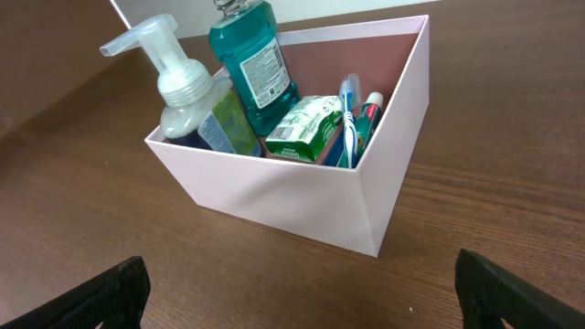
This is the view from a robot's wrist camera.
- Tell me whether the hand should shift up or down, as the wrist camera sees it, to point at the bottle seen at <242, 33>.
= up
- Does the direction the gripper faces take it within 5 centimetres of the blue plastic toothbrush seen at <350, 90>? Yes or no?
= No
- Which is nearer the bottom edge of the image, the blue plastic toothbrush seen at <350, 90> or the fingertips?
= The fingertips
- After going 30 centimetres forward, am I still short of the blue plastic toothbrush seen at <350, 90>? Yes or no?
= No
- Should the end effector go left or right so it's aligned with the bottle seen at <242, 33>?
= left
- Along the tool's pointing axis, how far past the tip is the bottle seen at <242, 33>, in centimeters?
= 24
